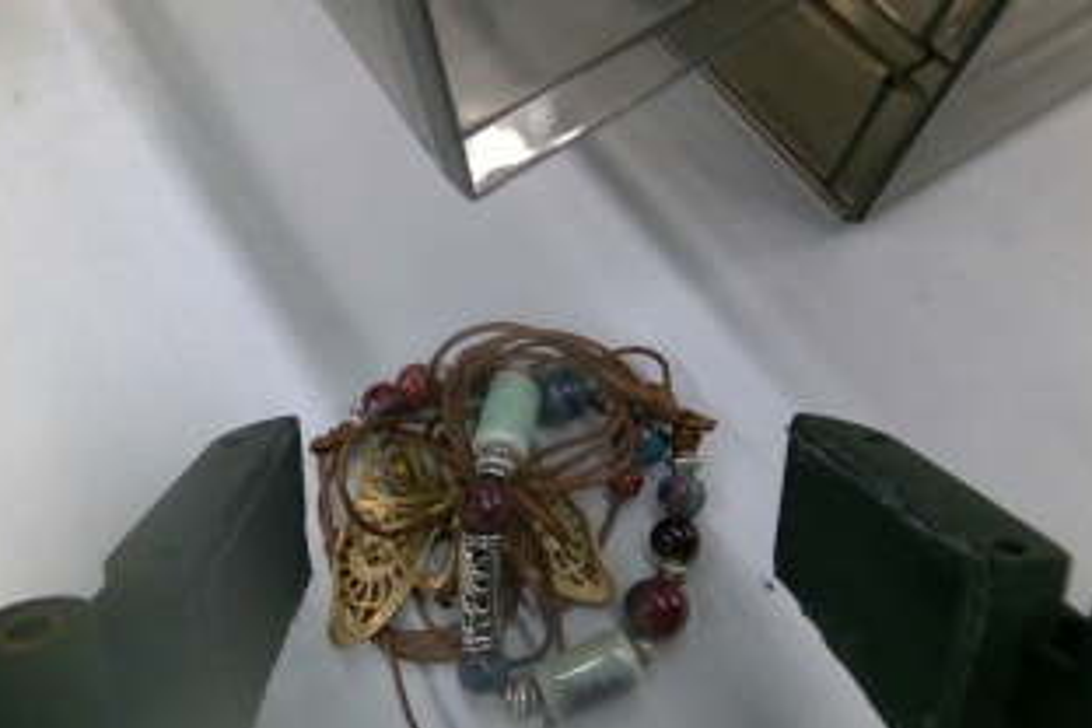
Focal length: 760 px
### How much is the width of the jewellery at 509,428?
6.3 cm.

